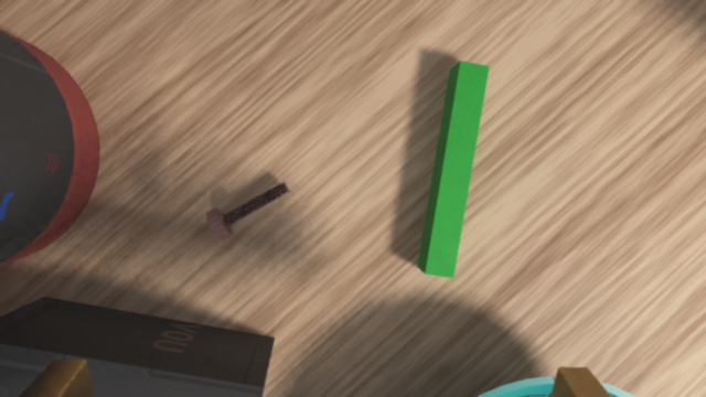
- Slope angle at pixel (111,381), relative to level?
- About 0 deg.
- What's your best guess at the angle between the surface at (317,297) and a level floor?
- About 0 deg.
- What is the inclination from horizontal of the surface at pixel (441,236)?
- About 0 deg.
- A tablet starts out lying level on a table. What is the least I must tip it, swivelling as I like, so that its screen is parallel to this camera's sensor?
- About 6 deg.
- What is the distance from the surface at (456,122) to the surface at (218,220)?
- About 7.6 cm.
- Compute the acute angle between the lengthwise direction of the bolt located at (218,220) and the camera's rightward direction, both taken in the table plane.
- About 29 deg.
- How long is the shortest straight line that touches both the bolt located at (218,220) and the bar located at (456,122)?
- About 4.4 cm.
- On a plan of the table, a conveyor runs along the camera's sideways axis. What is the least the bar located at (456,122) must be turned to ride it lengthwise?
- About 81 deg.
